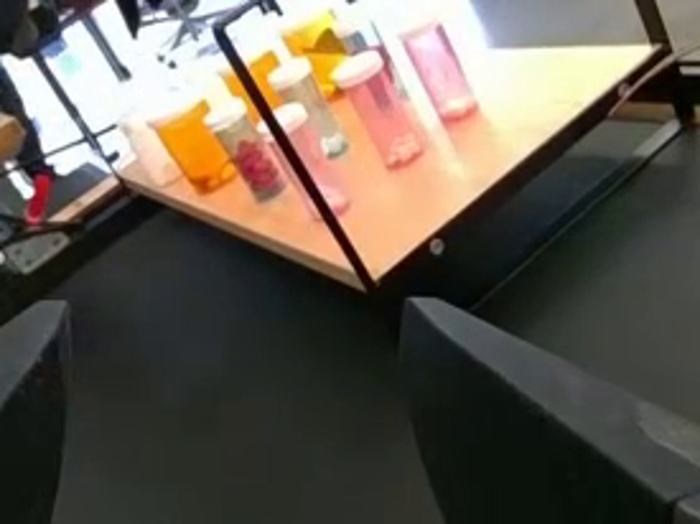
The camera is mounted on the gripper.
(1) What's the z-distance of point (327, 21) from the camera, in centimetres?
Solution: Its depth is about 57.3 cm.
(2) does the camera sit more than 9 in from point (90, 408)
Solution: yes
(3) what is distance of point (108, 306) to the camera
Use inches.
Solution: Estimated at 24.1 in.
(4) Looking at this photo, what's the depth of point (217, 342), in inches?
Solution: About 19.4 in from the camera.
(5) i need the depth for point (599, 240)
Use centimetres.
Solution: I'd say 41.7 cm.
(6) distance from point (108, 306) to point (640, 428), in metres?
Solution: The distance is about 0.574 m.
